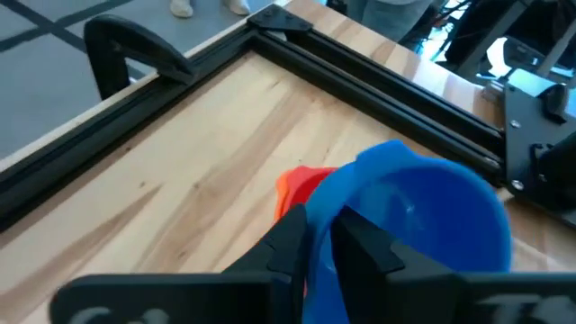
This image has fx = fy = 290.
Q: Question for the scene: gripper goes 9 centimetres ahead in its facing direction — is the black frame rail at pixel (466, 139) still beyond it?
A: yes
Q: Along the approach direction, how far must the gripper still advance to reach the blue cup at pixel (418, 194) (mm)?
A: About 15 millimetres.
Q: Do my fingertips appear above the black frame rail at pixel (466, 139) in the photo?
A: No.
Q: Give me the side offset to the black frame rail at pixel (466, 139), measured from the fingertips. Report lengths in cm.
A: Maybe 17.4 centimetres to the right.
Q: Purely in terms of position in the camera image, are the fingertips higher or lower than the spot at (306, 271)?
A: In the camera image, the fingertips appear higher than the spot at (306, 271).
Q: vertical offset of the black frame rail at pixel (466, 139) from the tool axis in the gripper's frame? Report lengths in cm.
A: The gripper should go 2.3 centimetres down.
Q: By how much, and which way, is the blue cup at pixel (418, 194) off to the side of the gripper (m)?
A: Looks like 0.044 metres to the right.
